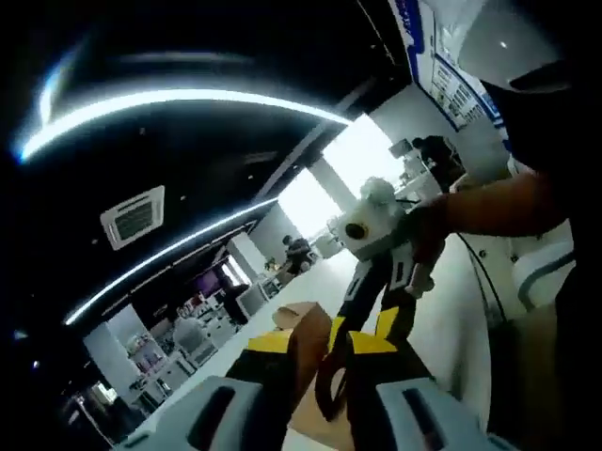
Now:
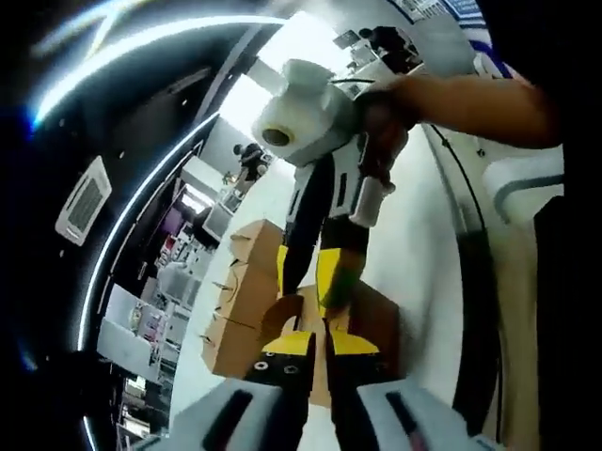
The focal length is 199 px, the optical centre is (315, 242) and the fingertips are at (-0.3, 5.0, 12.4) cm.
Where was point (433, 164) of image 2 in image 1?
[468, 266]
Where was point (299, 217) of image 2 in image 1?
[357, 296]
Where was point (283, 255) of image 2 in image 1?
[339, 322]
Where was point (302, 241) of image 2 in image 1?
[356, 314]
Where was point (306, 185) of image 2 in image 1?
[365, 275]
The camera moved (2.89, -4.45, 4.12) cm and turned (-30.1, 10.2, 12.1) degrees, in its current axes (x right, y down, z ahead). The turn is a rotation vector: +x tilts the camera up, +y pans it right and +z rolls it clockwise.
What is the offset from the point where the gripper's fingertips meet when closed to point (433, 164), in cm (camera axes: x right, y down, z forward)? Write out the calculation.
In image 1: (468, 266)
Lens distortion: too large to triangulate
Depth by eye ~ 22.2 cm
Right of the camera ~ 16.0 cm
Down from the camera ~ -10.6 cm
From the fingertips = (right, down, depth) - fingertips = (16.0, -10.6, 22.2) - (-0.3, 5.0, 12.4) = (16.3, -15.6, 9.8) cm
Would the fingertips close on that exact spot? no
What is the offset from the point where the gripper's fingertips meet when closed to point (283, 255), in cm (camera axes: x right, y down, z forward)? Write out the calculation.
In image 1: (339, 322)
Lens distortion: too large to triangulate
Depth by eye ~ 16.3 cm
Right of the camera = (x - centre x) * depth / focal length = (283 - 315) * 16.3 / 199 = -2.6 cm
Down from the camera = (y - centre y) * depth / focal length = (255 - 242) * 16.3 / 199 = 1.1 cm
From the fingertips = (right, down, depth) - fingertips = (-2.6, 1.1, 16.3) - (-0.3, 5.0, 12.4) = (-2.3, -3.9, 3.9) cm
Would the fingertips close on that exact spot? no
